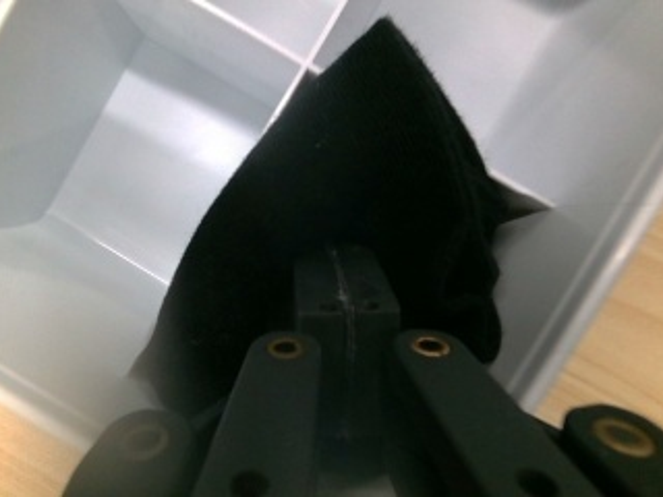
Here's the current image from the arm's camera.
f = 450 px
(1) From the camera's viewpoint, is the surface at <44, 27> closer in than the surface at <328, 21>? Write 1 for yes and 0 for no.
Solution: 1
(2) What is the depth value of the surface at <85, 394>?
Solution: 80 mm.
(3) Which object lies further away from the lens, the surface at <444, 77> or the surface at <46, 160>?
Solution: The surface at <444, 77>.
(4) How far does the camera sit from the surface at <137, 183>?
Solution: 144 mm.
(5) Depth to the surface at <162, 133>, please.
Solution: 144 mm.
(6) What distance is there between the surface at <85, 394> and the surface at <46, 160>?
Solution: 82 mm.
